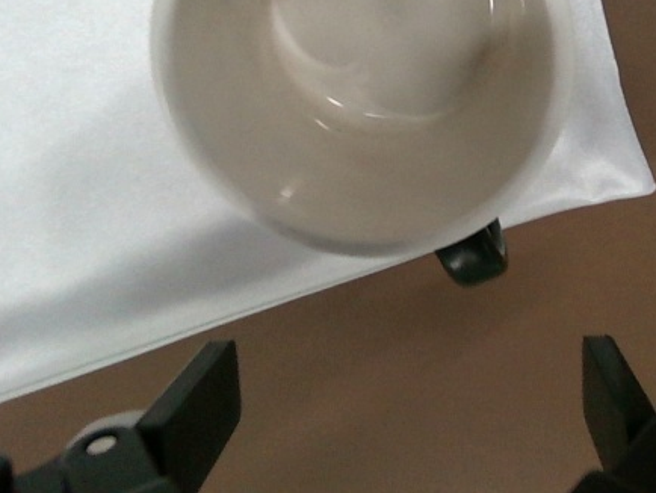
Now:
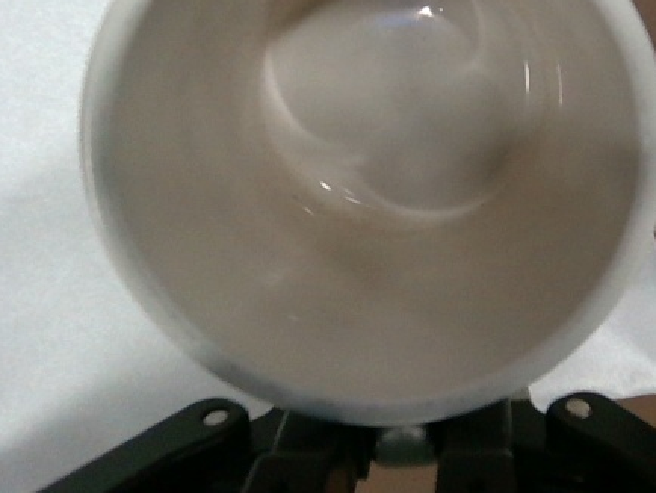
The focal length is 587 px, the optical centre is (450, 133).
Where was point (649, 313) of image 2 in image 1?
[614, 131]
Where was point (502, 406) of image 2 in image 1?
on the gripper
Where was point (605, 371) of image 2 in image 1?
[579, 182]
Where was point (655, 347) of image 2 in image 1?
[621, 159]
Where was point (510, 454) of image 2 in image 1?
on the gripper
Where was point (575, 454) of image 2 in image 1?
on the gripper
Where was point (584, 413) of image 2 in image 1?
on the gripper
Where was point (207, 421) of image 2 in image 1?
on the gripper
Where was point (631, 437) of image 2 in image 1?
on the gripper
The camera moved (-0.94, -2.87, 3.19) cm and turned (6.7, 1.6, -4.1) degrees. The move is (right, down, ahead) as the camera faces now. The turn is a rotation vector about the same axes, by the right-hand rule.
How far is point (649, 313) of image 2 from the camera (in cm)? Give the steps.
Match in image 1: (614, 131)
Lens distortion: small
Corrected for the turn = (614, 131) rotated by (-6.7, -1.6, 4.1) degrees = (595, 211)
Shift in y = 211 - 313 = -102 px
Pixels from centre = 211 - 133 = 78 px
Depth = (focal length * move down - pixels from centre * move ahead) / shift = (587 * (-2.87) - 78 * 3.19) / (-102) = (-1684.69 - 248.82) / (-102) = -1933.51 / (-102) = 19.0 cm
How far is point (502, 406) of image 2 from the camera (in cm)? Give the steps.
Match in image 1: it moves with the camera, so can't triangulate
Estimated depth ~ 11.4 cm
